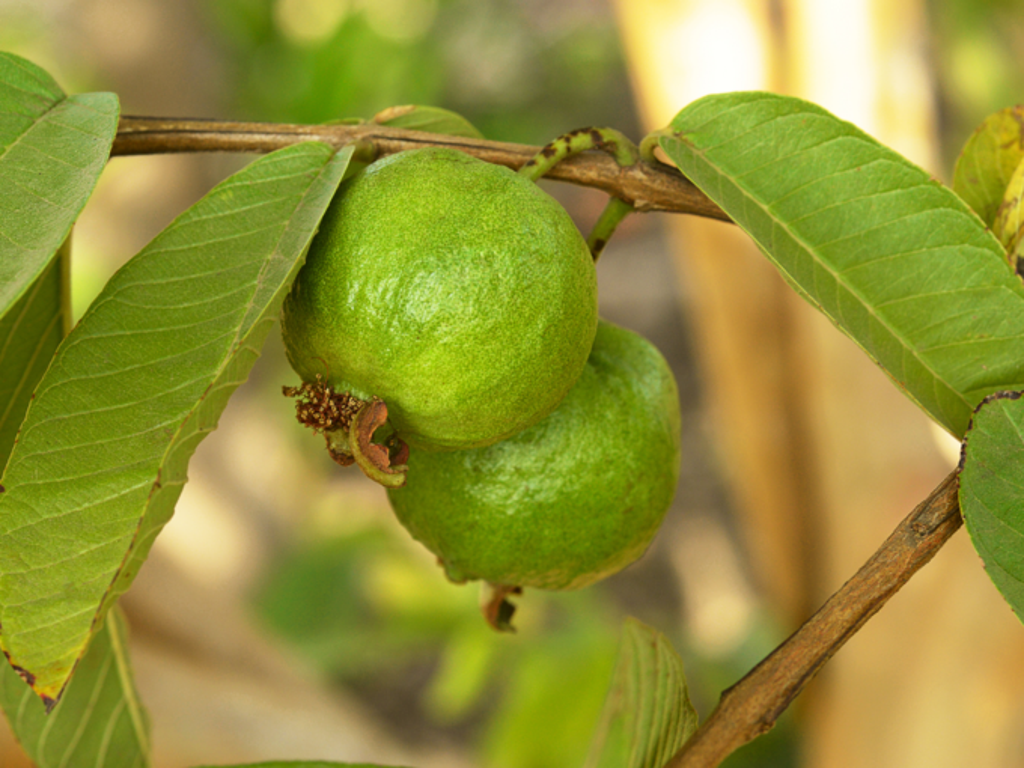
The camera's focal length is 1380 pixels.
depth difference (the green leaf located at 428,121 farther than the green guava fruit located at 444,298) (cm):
5.1
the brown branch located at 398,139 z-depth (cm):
27.4
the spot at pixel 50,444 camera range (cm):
23.3
